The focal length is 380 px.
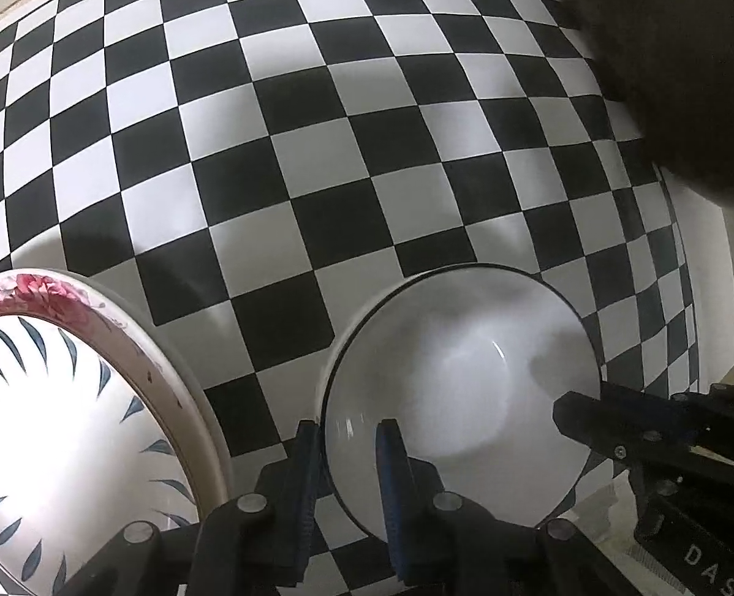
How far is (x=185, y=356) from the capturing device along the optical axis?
0.540 feet

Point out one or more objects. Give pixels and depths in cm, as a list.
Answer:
- blue-leaf plate [54,437]: 13.2 cm
- checkered bench [280,160]: 17.9 cm
- white bowl [464,394]: 16.1 cm

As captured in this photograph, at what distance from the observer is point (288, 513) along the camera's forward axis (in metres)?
0.073

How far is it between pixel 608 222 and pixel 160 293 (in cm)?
29.1

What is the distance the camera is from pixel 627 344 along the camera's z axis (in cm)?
23.6

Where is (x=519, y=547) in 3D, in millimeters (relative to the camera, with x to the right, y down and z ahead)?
(33, 51, 62)

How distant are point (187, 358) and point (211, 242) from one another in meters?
0.057

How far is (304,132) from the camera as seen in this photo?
18.2cm

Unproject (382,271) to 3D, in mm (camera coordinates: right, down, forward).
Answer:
(8, -14, 190)

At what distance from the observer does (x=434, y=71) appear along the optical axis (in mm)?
203

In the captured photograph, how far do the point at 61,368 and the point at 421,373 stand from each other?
0.165 m

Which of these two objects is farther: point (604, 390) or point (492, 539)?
point (604, 390)

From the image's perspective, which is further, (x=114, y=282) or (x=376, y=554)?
(x=376, y=554)

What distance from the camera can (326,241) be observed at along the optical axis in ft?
0.602

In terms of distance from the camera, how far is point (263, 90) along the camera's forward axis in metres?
0.177

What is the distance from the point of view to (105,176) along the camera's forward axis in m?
0.155

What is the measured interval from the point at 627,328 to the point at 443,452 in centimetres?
18.7

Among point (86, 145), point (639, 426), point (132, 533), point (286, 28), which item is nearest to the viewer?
point (132, 533)
